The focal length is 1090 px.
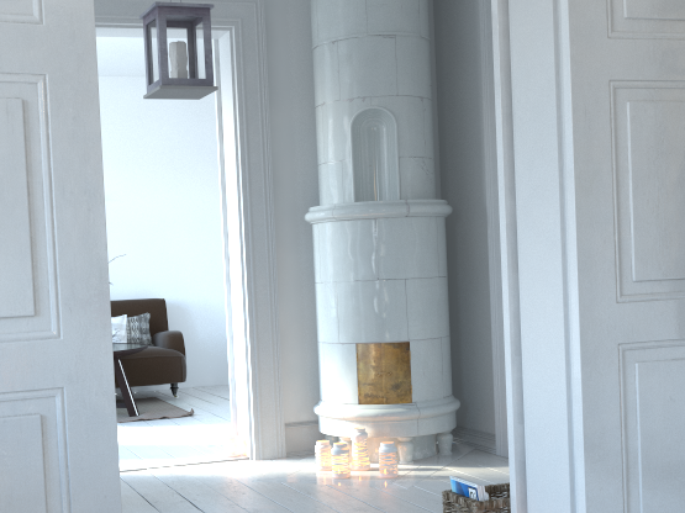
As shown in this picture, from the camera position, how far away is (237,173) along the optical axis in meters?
5.90

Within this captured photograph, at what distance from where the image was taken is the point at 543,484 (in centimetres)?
322

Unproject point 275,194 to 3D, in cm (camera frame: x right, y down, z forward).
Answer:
(-37, -34, 599)

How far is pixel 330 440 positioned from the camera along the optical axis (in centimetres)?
593

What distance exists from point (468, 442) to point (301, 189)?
1673 mm

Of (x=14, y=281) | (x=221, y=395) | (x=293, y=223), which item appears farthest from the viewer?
(x=221, y=395)

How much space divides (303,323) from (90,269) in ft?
11.6

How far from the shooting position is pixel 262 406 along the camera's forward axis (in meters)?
5.87

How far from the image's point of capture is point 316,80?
19.1 feet

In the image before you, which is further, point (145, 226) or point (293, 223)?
point (145, 226)

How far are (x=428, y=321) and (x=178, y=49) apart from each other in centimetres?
217

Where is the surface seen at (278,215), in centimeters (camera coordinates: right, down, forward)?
(-35, -22, 599)

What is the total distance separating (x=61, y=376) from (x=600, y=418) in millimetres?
1472

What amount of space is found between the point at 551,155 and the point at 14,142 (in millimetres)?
1493

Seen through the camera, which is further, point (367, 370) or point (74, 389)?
point (367, 370)

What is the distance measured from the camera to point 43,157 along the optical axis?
97.4 inches

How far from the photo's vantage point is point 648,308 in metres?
3.10

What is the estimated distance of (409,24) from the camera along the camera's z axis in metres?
5.69

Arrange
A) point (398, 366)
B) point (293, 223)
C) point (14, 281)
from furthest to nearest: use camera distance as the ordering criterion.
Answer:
point (293, 223), point (398, 366), point (14, 281)

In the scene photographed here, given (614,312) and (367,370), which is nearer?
(614,312)

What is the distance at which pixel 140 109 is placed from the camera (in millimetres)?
9732

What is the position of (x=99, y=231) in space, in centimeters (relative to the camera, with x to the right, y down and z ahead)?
(-57, -6, 253)

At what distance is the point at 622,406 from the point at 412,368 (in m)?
2.55
